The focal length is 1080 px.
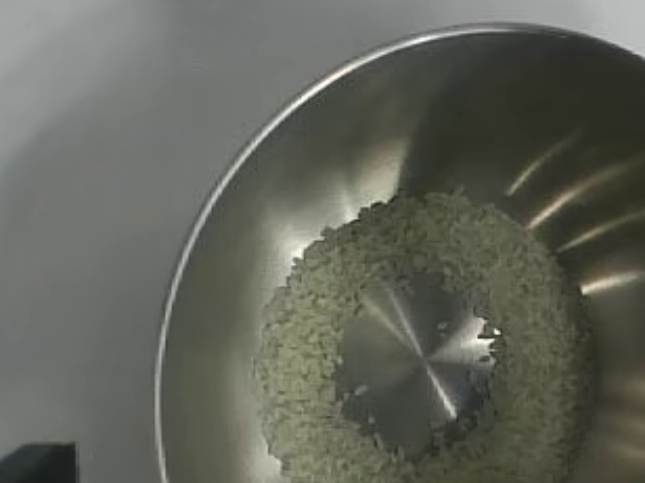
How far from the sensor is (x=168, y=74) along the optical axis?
0.39 meters

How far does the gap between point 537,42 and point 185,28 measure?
0.13 m

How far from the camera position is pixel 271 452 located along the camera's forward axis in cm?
38.1

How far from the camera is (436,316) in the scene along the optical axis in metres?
0.40

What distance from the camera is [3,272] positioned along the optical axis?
371mm

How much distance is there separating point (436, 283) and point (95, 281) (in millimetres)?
121

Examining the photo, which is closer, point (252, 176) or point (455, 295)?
point (252, 176)

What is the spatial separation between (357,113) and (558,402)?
0.13m

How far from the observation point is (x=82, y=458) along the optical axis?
371 mm

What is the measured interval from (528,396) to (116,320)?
14.8 cm

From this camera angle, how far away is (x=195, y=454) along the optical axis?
332 mm

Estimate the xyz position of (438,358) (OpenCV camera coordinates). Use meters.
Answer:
(0.043, 0.043, 0.396)

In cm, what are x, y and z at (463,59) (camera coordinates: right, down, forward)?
(4.3, -5.6, 32.9)

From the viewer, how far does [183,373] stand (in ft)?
1.08

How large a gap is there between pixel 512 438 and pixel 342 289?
0.268ft

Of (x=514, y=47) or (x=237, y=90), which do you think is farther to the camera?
(x=237, y=90)

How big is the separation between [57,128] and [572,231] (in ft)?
0.60

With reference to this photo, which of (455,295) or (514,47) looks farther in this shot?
(455,295)

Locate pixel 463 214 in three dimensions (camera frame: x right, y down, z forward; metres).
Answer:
(0.052, -0.010, 0.393)

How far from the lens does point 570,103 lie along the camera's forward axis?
13.54 inches

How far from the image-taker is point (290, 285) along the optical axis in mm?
388
